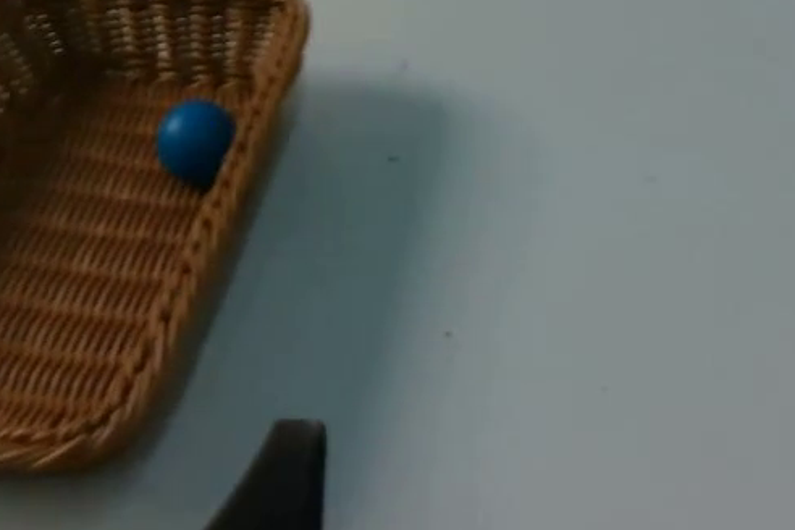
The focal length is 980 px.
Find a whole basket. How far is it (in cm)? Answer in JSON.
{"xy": [42, 233], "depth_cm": 52.5}
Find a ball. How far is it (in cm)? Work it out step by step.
Location: (193, 141)
Opposite edges: (175, 177), (212, 102)
Apparent size = √((212 - 175)² + (177 - 102)²) = 84 px
Actual size ≈ 4.5 cm
Depth = focal length × actual size / apparent size = 980 × 4.5 / 84 = 52.5 cm
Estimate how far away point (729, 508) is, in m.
0.404
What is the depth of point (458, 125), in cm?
56.5
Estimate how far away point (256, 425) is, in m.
0.448
